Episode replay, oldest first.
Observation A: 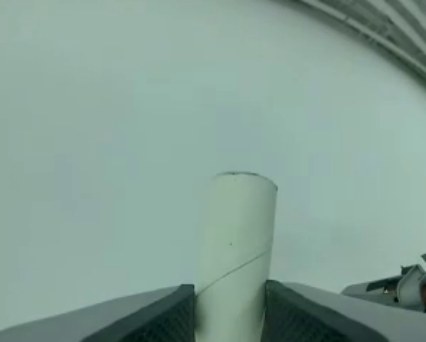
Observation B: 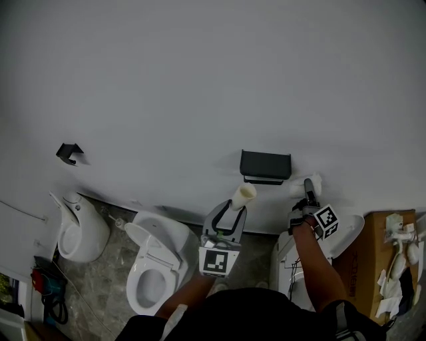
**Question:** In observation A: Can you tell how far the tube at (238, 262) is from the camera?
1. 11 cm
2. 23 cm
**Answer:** 1.

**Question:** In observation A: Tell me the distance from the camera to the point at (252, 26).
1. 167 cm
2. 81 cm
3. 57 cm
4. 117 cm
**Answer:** 2.

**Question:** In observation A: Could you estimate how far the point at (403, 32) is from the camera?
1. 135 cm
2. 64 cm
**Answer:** 1.

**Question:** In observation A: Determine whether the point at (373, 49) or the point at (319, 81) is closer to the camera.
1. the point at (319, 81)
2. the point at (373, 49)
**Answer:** 1.

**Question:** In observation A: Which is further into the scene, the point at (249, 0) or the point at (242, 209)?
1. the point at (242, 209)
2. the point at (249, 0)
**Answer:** 2.

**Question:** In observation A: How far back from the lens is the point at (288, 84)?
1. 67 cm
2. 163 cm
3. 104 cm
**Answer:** 1.

